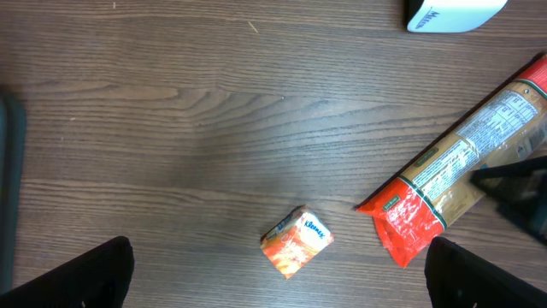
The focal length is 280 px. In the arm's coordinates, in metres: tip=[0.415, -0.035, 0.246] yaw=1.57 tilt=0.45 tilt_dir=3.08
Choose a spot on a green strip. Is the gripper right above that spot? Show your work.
Green strip: pixel (403, 179)
Spot straight below the gripper: (267, 181)
Offset right in the picture ≈ 0.162 m
Offset up in the picture ≈ 0.006 m
Picture right, in the arm's axes = (cos(yaw), sin(yaw)) = (cos(1.57), sin(1.57)) = (0.001, 1.000)
Picture up, in the arm's axes = (-sin(yaw), cos(yaw)) = (-1.000, 0.001)
Move = offset right × picture right + offset up × picture up = 0.162 × (0.001, 1.000) + 0.006 × (-1.000, 0.001) = (-0.006, 0.162) m
New position = tip + move = (0.415, -0.035) + (-0.006, 0.162) = (0.409, 0.127) m
Distance to move = √((-0.006)² + 0.162²) = 0.162 m
Lined up (within 0.02 m)? 0.162 ≥ 0.02, so no
